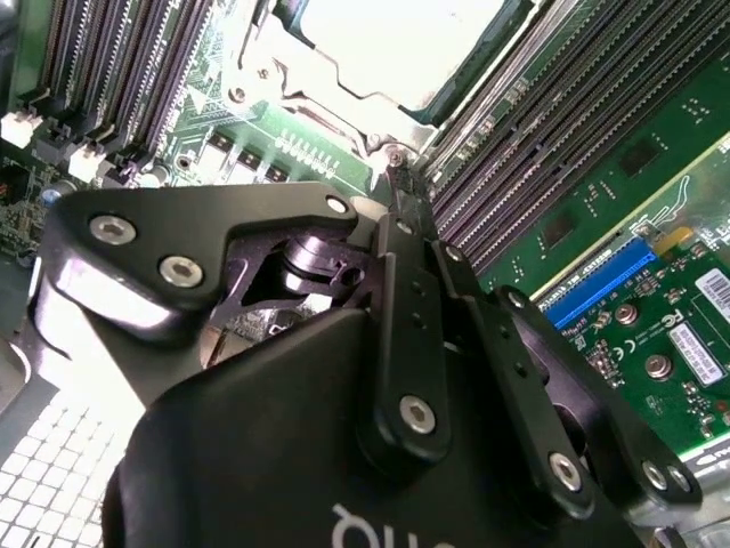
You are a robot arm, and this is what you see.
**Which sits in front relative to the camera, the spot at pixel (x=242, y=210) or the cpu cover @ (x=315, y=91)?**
It looks like the spot at pixel (x=242, y=210) is nearer.

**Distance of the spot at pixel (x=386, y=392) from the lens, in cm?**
Depth: 7.0 centimeters.

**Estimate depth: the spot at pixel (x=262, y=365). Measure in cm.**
Looks like 7.0 centimeters.

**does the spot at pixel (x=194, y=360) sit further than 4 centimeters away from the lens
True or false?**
True

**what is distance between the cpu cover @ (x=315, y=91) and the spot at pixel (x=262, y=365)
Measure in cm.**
Around 9.1 centimeters.

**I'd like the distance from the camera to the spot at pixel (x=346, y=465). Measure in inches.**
It's about 2.5 inches away.

